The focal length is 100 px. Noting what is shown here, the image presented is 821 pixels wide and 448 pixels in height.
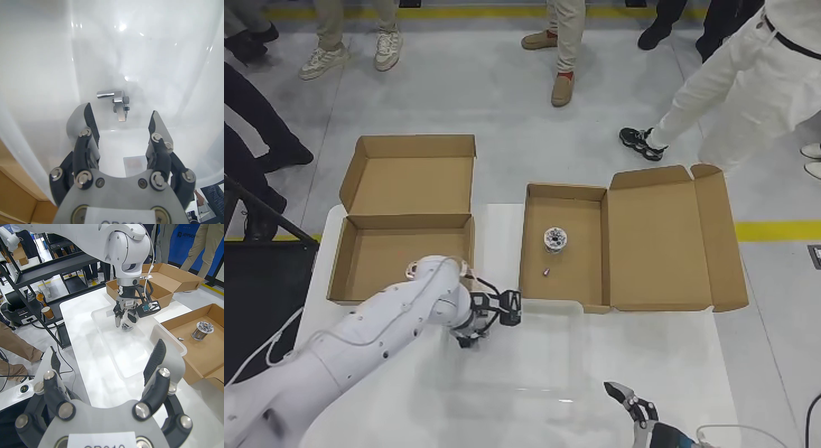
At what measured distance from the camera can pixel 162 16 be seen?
0.10 meters

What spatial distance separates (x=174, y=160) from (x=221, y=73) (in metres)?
0.18

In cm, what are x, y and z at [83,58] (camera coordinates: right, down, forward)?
(-3.3, -6.1, 11.8)

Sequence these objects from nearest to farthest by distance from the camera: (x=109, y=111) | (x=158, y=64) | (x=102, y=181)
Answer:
(x=102, y=181) < (x=158, y=64) < (x=109, y=111)

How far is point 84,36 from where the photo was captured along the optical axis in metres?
0.11

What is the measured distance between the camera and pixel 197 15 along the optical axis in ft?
0.34

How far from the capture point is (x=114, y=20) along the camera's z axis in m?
0.10

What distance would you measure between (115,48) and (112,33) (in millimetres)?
15

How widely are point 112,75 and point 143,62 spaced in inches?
1.69

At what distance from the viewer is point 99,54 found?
0.383 feet

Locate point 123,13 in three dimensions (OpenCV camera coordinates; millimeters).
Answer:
(11, -101, 99)

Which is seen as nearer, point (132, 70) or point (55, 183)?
point (55, 183)

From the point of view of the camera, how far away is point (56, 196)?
0.206 ft

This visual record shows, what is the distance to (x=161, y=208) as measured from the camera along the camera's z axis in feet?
0.15

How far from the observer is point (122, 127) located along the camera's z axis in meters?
0.18

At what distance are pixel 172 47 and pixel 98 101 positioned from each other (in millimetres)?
120

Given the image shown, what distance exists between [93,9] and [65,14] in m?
0.03

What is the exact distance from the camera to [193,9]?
0.10 m

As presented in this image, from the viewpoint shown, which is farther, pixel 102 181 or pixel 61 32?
pixel 61 32

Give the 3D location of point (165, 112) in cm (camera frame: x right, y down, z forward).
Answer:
(9.5, 0.1, 17.5)

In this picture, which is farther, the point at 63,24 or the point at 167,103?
the point at 167,103

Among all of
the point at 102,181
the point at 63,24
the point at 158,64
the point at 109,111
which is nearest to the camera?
the point at 102,181

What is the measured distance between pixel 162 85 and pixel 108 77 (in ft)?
0.27
